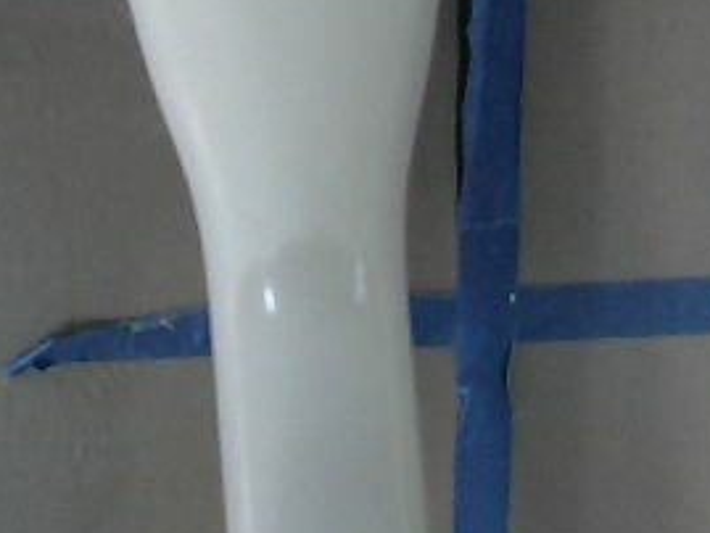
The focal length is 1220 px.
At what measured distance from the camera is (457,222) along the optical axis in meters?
0.197

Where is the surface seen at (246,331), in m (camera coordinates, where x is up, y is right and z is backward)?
(-0.007, -0.012, -0.138)

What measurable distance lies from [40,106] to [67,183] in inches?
0.49

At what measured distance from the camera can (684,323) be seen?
207 millimetres

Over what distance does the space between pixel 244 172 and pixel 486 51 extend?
0.066m

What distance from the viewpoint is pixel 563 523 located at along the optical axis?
21.5cm

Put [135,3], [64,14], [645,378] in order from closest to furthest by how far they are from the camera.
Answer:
[135,3], [64,14], [645,378]

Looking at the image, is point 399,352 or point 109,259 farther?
point 109,259

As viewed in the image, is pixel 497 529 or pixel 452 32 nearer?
pixel 452 32

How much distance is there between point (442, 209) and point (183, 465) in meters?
0.061

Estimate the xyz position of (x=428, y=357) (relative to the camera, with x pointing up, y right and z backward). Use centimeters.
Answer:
(-1.5, 1.2, -20.3)

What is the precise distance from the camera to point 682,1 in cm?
19.1

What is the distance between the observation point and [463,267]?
0.199m

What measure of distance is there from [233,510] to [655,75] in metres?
0.099

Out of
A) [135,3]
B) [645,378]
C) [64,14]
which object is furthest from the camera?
[645,378]

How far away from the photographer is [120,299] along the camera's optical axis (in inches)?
7.68

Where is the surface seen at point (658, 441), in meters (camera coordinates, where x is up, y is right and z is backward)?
(-0.030, 0.052, -0.212)

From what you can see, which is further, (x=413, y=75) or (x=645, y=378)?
(x=645, y=378)

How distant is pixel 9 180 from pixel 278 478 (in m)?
0.078

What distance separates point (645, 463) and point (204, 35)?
0.120 meters

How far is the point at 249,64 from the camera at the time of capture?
133 millimetres

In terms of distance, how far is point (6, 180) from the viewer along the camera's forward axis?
0.188 meters

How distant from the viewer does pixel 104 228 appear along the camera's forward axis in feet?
0.628
